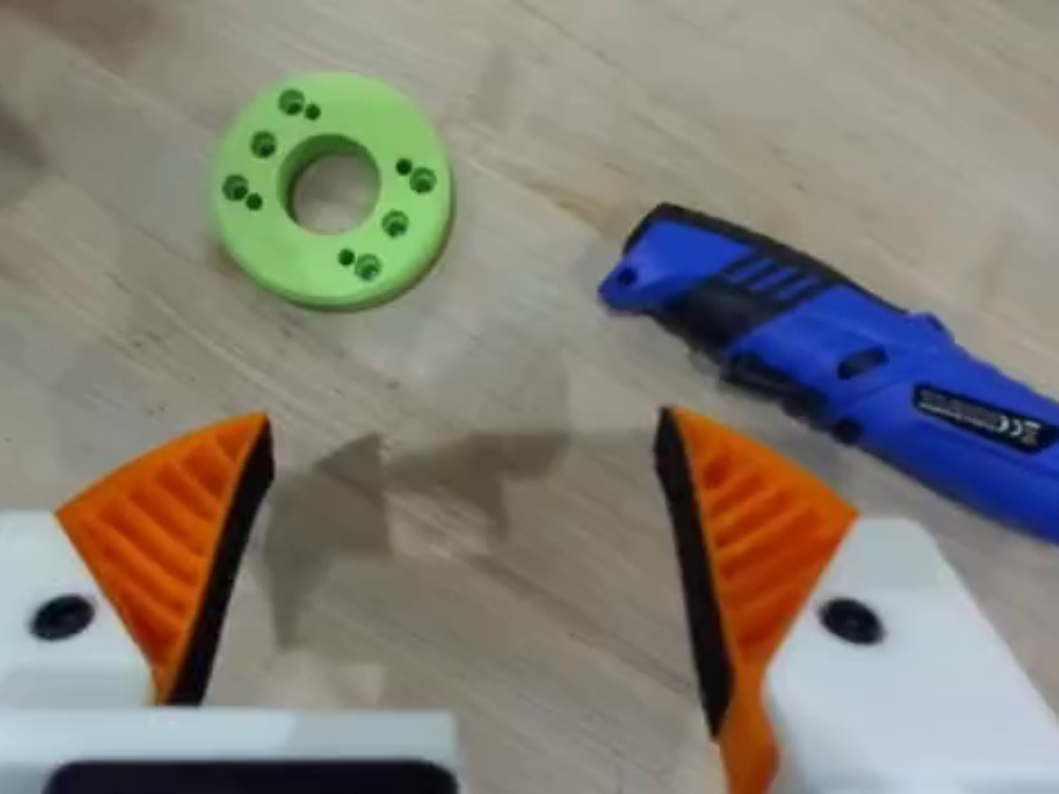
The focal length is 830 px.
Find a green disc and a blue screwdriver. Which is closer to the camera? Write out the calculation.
Green disc: pixel (333, 186), depth ≈ 32.2 cm
Blue screwdriver: pixel (883, 372), depth ≈ 25.8 cm
Depths: 25.8 < 32.2
Closer: blue screwdriver
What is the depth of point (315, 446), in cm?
31.7
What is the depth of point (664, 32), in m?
0.329
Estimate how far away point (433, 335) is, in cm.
32.0
